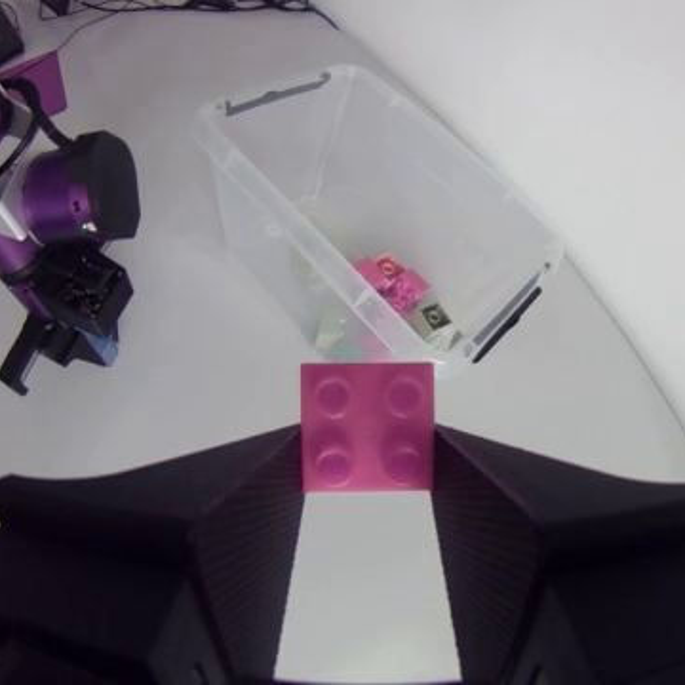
> I'm about to grab the pink brick. How wide is it in inches?
1.2 inches
> How much distance separates the camera from the pink brick in inches?
3.8 inches
